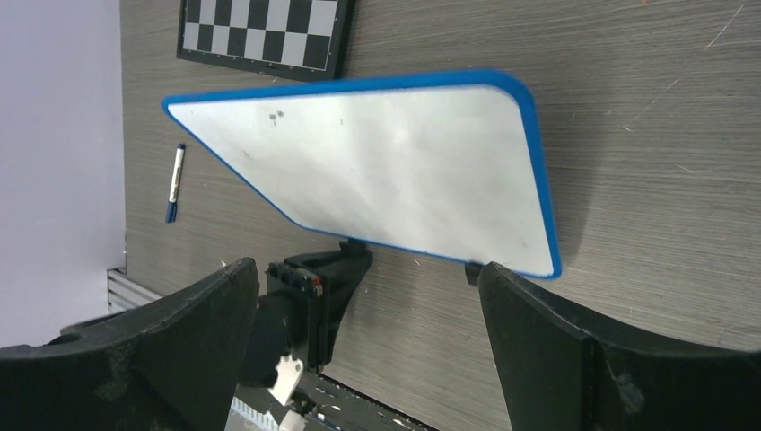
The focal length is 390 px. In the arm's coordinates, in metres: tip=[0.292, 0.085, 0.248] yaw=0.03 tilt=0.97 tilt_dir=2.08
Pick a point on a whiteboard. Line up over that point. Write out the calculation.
Whiteboard: pixel (395, 162)
Where the gripper would land: (495, 234)
Offset right in the picture ≈ -0.050 m
Offset up in the picture ≈ 0.051 m
Picture right, in the arm's axes = (cos(yaw), sin(yaw)) = (cos(0.03), sin(0.03)) = (1.000, 0.030)
Picture up, in the arm's axes = (-sin(yaw), cos(yaw)) = (-0.030, 1.000)
Move = offset right × picture right + offset up × picture up = -0.050 × (1.000, 0.030) + 0.051 × (-0.030, 1.000) = (-0.052, 0.049) m
Goal = tip + move = (0.292, 0.085) + (-0.052, 0.049) = (0.240, 0.134) m
Distance to move = √((-0.052)² + 0.049²) = 0.071 m
Already lined up (within 0.02 m)? 0.071 ≥ 0.02, so no
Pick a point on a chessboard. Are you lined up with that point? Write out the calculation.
Chessboard: pixel (278, 38)
Where the gripper would land: (495, 234)
Offset right in the picture ≈ -0.272 m
Offset up in the picture ≈ 0.218 m
Picture right, in the arm's axes = (cos(yaw), sin(yaw)) = (cos(0.03), sin(0.03)) = (1.000, 0.030)
Picture up, in the arm's axes = (-sin(yaw), cos(yaw)) = (-0.030, 1.000)
Move = offset right × picture right + offset up × picture up = -0.272 × (1.000, 0.030) + 0.218 × (-0.030, 1.000) = (-0.279, 0.210) m
Goal = tip + move = (0.292, 0.085) + (-0.279, 0.210) = (0.013, 0.295) m
Distance to move = √((-0.279)² + 0.210²) = 0.349 m
Lined up (within 0.02 m)? 0.349 ≥ 0.02, so no
